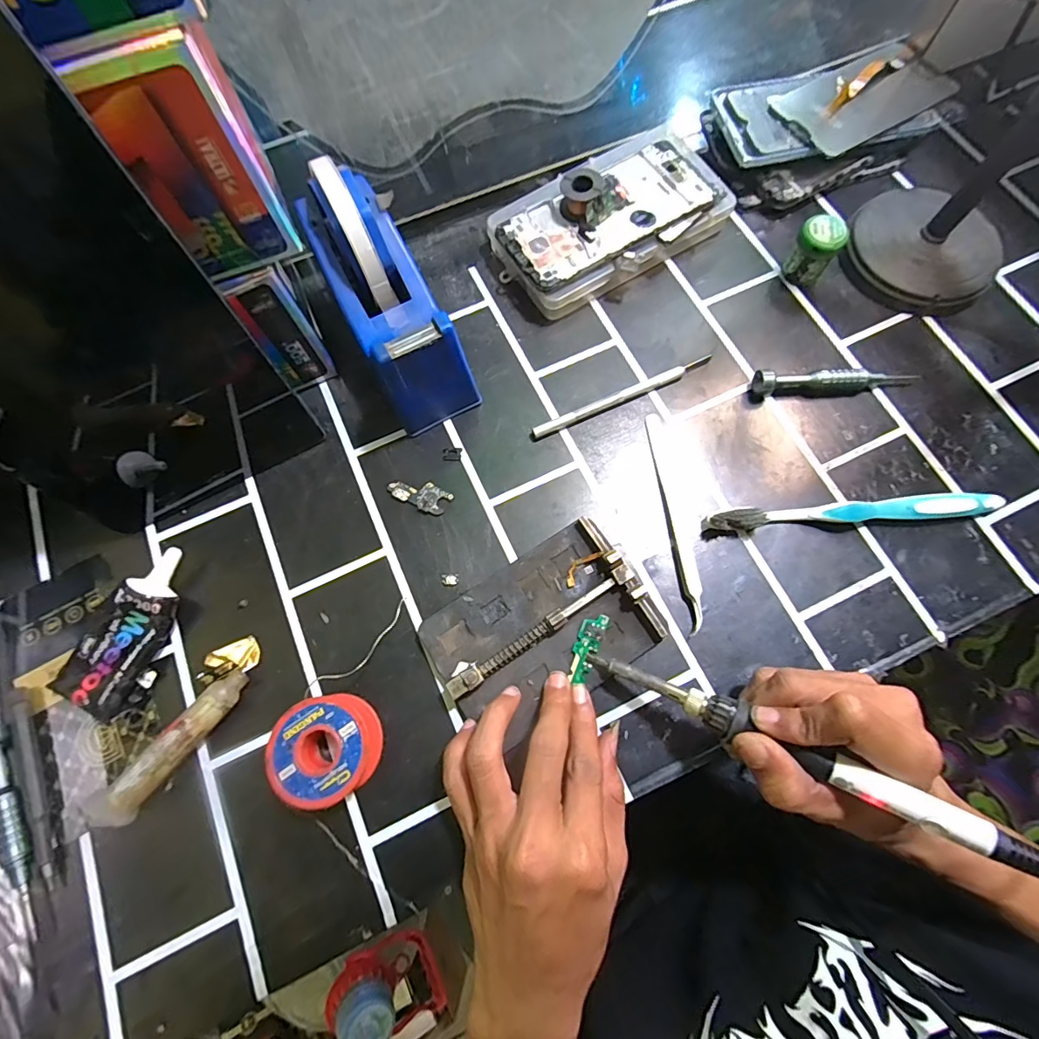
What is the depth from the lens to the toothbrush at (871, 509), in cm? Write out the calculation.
Opposite edges: (701, 521), (1005, 504)
Physical size across the line of sight: about 19.3 cm
Size in pixels = sqrt((1005 - 701)^2 + (521 - 504)^2) = 304 px
Focal length: about 490 px
Depth = focal length * physical size / size in pixels = 490 * 19.3 / 304 = 31.1 cm
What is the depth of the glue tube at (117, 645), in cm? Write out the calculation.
Opposite edges: (181, 550), (72, 705)
Physical size across the line of sight: about 11.4 cm
Size in pixels = sqrt((181 - 72)^2 + (705 - 550)^2) = 189 px
Depth = focal length * physical size / size in pixels = 490 * 11.4 / 189 = 29.6 cm
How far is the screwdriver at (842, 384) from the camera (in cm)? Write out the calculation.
Opposite edges: (749, 384), (912, 383)
Physical size across the line of sight: about 11.4 cm
Size in pixels = sqrt((912 - 749)^2 + (384 - 383)^2) = 163 px
Depth = focal length * physical size / size in pixels = 490 * 11.4 / 163 = 34.3 cm
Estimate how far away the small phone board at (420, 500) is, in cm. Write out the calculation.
Opposite edges: (387, 484), (443, 512)
Physical size across the line of sight: about 4.2 cm
Size in pixels = sqrt((443 - 387)^2 + (512 - 484)^2) = 63 px
Depth = focal length * physical size / size in pixels = 490 * 4.2 / 63 = 32.7 cm
